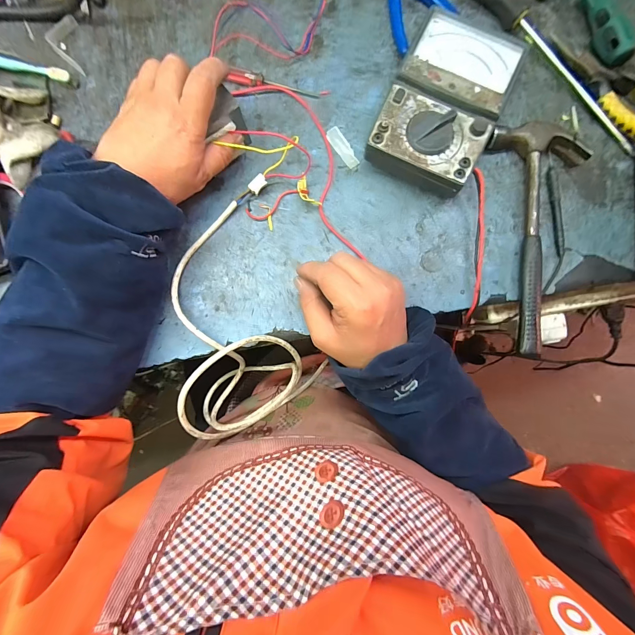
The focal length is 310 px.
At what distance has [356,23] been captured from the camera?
0.371 meters

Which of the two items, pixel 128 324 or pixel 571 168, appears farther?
pixel 571 168

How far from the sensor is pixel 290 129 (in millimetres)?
357

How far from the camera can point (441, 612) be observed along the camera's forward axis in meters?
0.168

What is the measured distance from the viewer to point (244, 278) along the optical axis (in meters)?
0.339

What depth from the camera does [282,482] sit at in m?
0.222

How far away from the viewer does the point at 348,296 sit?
0.255 metres

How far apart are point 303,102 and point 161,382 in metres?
1.052

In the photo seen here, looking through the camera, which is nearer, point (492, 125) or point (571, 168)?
point (492, 125)

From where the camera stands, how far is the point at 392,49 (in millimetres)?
364

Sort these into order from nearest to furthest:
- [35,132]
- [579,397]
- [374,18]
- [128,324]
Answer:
[128,324] < [35,132] < [374,18] < [579,397]

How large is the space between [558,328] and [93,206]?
0.489 metres

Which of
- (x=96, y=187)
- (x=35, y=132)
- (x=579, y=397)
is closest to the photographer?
(x=96, y=187)

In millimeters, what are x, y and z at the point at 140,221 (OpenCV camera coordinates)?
(-150, -82, 263)

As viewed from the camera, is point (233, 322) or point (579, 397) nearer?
point (233, 322)

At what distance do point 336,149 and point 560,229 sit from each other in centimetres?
26.1

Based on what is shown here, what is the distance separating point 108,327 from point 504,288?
0.394 m

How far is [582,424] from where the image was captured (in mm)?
1087

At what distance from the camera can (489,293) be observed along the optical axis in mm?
332

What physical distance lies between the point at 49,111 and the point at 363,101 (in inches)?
14.45

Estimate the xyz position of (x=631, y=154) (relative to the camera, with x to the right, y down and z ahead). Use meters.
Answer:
(0.350, -0.181, 0.341)

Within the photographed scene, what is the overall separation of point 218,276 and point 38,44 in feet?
1.196

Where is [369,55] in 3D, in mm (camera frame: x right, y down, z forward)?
(61, -308, 364)
